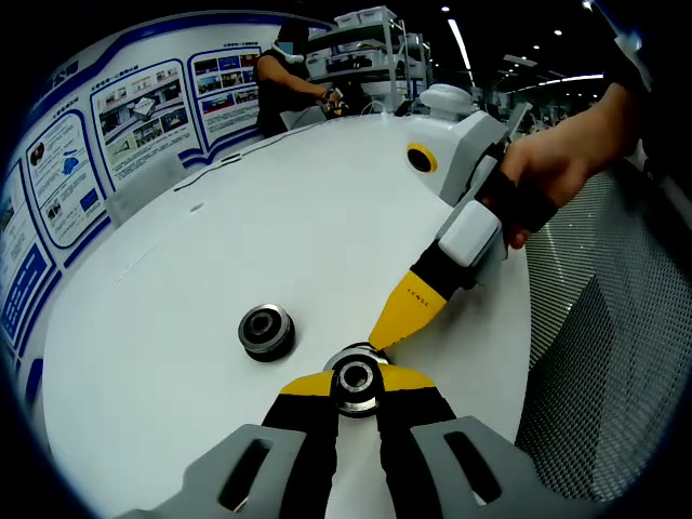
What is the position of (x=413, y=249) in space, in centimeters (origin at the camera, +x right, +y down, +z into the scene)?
(6.3, -1.7, 22.8)

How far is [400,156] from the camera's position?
0.48m

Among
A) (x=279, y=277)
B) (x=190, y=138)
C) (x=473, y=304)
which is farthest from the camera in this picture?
(x=190, y=138)

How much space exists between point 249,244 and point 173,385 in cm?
19.1

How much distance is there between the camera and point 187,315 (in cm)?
19.1

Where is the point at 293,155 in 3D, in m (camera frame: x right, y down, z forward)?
(-0.176, -0.332, 0.618)

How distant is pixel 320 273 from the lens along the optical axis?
217 mm

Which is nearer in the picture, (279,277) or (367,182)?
(279,277)

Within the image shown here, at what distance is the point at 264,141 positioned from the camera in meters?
1.05

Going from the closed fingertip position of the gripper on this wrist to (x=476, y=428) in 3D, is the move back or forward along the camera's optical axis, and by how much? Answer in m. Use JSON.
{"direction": "back", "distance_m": 0.065}

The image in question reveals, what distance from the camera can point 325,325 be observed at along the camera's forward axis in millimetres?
172

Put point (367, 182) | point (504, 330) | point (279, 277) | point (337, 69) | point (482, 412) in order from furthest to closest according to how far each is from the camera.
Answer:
point (337, 69), point (367, 182), point (279, 277), point (504, 330), point (482, 412)

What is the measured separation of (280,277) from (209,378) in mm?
119

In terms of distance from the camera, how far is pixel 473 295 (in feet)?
0.57

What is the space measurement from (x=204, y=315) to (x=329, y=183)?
0.977 ft

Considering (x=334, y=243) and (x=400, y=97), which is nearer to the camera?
(x=334, y=243)

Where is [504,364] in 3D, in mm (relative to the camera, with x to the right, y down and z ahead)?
(107, 70, 124)

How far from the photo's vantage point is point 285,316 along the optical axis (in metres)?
0.16

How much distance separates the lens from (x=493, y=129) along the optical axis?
11.0 cm

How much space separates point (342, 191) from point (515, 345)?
31.4 centimetres

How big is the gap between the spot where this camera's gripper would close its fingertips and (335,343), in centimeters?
4.6

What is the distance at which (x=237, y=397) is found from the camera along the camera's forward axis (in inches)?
5.09

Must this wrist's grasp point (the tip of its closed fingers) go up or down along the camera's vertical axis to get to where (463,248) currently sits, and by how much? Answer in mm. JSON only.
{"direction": "up", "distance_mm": 68}

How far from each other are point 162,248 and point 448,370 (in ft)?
1.51

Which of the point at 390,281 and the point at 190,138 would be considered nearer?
the point at 390,281

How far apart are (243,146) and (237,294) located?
101.98 inches

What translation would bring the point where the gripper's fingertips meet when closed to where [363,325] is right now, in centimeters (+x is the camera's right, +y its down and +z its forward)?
(0.5, -1.3, 5.2)
